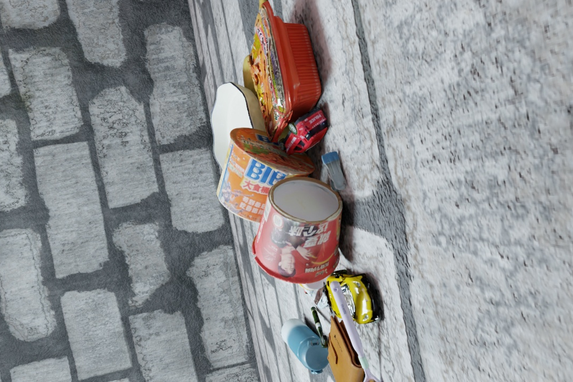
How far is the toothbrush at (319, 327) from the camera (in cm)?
92.7
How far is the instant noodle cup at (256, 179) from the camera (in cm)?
81.4
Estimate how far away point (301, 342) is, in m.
1.014
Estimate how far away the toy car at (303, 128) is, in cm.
74.5
